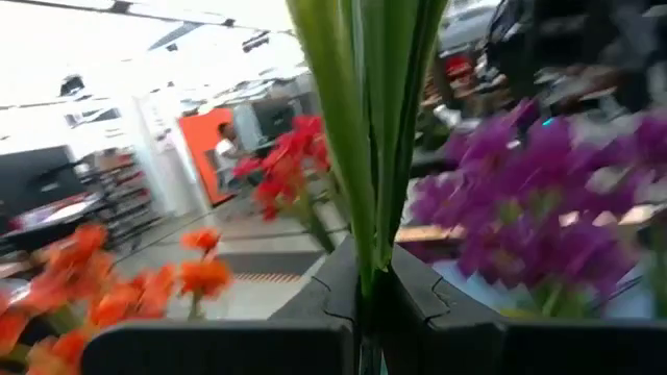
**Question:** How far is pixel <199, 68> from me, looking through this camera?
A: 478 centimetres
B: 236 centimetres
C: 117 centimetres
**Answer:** A

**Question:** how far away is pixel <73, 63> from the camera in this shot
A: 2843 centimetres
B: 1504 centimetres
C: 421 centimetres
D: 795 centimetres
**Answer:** C

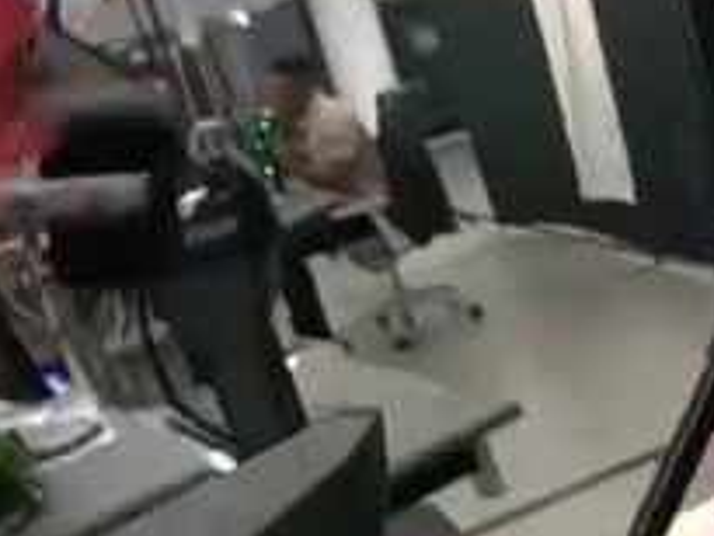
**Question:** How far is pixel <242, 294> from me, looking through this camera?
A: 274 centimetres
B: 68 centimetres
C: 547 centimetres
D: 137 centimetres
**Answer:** B

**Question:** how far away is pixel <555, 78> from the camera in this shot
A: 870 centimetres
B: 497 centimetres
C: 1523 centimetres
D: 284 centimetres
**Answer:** B

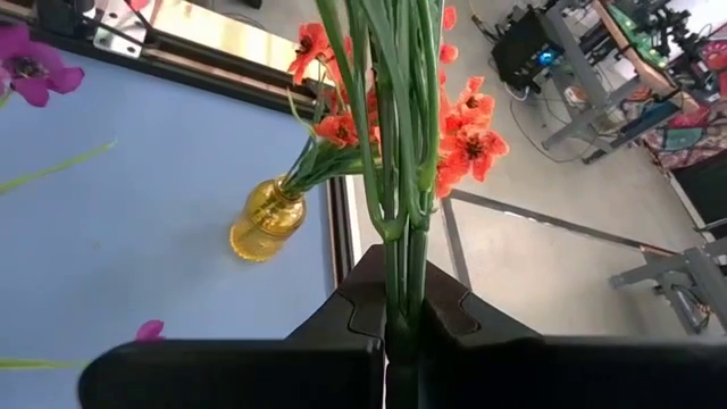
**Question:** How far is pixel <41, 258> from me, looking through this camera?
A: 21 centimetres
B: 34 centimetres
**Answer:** B

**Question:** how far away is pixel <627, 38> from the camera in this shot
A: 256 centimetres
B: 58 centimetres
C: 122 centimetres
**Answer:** A

